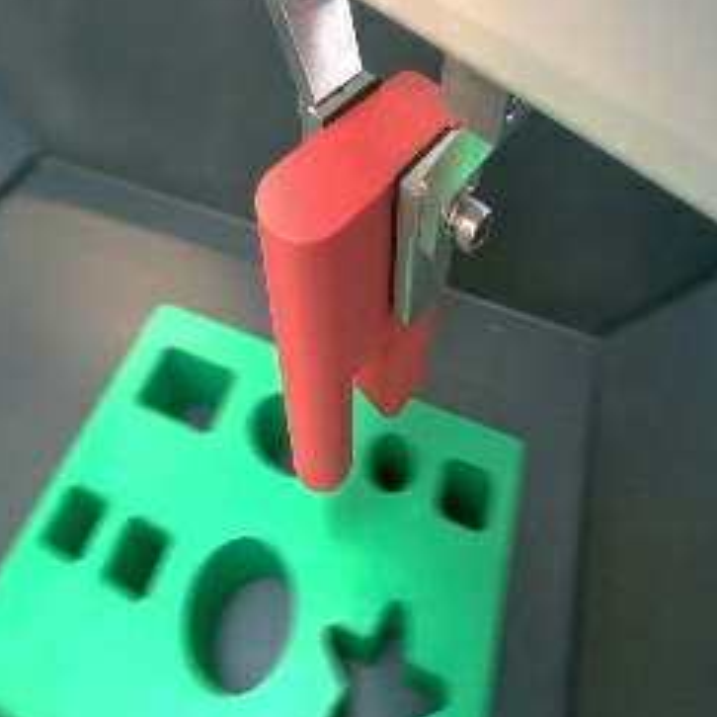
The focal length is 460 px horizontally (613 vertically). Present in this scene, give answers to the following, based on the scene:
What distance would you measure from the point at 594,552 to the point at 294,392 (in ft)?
0.680

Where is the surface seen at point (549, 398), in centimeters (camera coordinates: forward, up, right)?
(31.7, -2.1, 13.1)

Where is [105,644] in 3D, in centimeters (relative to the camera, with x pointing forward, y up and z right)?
(20.8, -9.7, -11.5)

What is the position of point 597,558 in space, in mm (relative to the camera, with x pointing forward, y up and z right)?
(255, -83, 132)

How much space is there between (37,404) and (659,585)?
39.4 cm

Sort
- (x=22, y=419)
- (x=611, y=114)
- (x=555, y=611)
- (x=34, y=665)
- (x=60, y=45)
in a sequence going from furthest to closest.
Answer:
(x=60, y=45), (x=22, y=419), (x=555, y=611), (x=34, y=665), (x=611, y=114)

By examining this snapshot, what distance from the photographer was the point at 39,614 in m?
0.214

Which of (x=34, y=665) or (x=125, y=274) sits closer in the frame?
(x=34, y=665)

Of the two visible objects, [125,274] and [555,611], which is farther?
[125,274]

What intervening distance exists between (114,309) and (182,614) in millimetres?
222

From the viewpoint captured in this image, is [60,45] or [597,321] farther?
[60,45]

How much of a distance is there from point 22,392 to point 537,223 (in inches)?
14.83

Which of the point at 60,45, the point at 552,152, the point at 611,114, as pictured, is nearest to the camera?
the point at 611,114

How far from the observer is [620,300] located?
1.043 feet

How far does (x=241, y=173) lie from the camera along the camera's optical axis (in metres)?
0.378

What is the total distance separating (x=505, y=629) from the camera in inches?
9.93

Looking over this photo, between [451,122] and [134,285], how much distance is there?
0.330 metres

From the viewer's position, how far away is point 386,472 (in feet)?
0.906

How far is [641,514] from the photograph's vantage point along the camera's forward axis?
24.7 cm

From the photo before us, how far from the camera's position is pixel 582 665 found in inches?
9.22

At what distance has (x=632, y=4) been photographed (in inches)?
2.36

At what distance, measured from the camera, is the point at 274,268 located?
0.110 meters

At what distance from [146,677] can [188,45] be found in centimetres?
29.9
